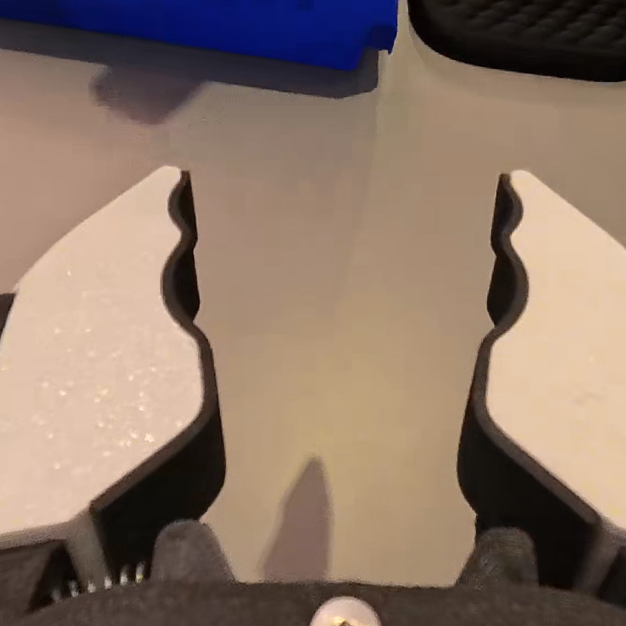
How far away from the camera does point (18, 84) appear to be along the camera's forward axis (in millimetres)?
356

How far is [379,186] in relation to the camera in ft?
1.165

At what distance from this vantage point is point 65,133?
1.143 ft

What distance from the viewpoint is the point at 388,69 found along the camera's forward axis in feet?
1.273

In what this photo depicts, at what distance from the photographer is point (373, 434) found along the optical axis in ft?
1.005

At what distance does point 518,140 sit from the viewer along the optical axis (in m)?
0.378

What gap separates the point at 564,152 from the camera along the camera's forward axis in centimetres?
37.7

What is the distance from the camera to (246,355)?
1.029 ft

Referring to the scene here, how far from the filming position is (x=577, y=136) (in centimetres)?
38.3
